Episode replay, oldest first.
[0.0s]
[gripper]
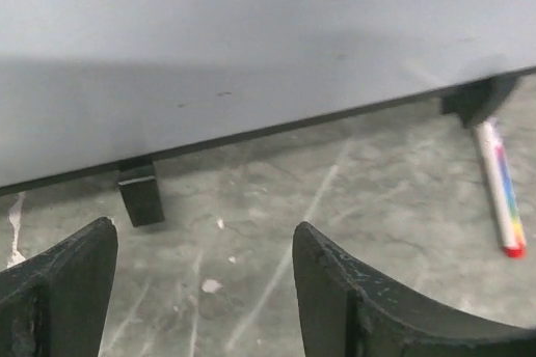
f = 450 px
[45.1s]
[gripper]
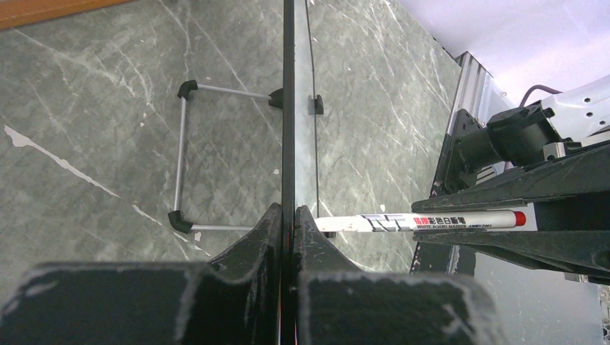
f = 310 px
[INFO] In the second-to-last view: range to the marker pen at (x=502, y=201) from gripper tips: 17.6 cm
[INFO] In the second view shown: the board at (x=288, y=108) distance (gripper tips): 4.8 cm
